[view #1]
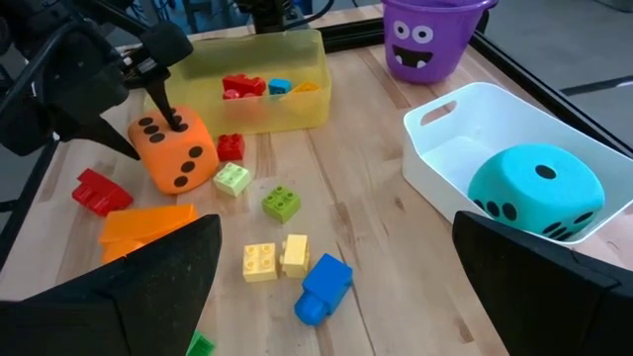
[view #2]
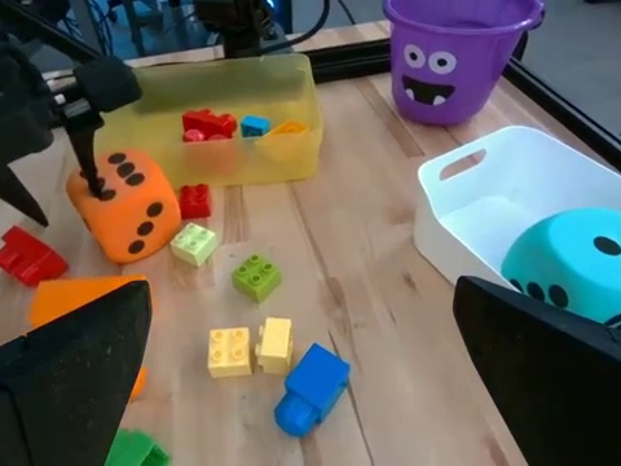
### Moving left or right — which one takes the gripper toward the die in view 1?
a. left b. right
b.

